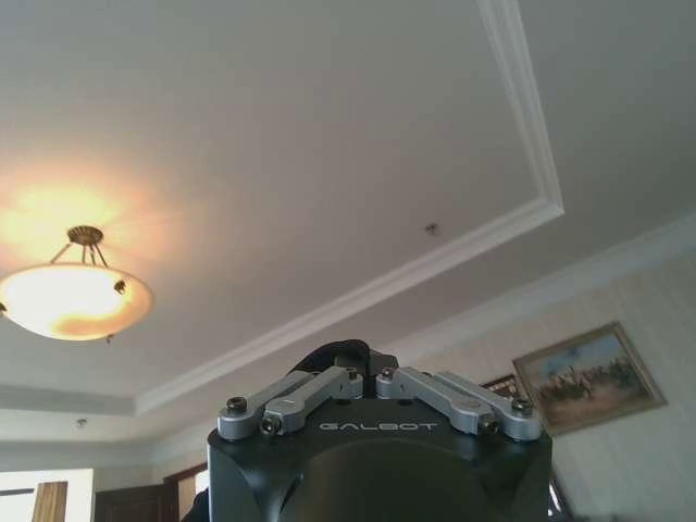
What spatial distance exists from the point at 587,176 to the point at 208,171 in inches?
78.14

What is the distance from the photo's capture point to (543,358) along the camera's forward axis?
3.228m

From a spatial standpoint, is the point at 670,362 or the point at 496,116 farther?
the point at 670,362

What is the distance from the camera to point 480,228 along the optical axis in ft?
8.953

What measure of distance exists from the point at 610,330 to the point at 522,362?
2.163 feet

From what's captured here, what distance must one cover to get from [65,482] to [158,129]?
455.2cm

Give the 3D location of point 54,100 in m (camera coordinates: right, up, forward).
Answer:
(-0.918, 0.520, 1.341)

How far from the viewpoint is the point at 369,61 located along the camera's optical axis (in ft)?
4.989

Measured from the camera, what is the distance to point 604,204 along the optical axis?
2629 millimetres

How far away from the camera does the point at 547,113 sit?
183.0 cm

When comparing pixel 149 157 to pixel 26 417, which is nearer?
pixel 149 157

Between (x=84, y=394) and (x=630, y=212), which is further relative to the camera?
(x=84, y=394)

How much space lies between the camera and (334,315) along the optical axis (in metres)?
3.091

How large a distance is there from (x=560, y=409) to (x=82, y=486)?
4.546 m

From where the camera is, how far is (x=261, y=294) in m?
2.748

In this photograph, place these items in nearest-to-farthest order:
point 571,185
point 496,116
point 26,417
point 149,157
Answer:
point 149,157
point 496,116
point 571,185
point 26,417

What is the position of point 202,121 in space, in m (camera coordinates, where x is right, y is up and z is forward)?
(-0.514, 0.521, 1.548)

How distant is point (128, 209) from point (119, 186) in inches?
5.66

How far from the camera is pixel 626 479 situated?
108.02 inches

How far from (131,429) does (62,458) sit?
71.1cm

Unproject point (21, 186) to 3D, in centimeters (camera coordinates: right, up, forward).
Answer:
(-120.7, 29.0, 157.9)

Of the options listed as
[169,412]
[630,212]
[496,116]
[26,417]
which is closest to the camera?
[496,116]

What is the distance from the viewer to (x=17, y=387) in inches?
121.67
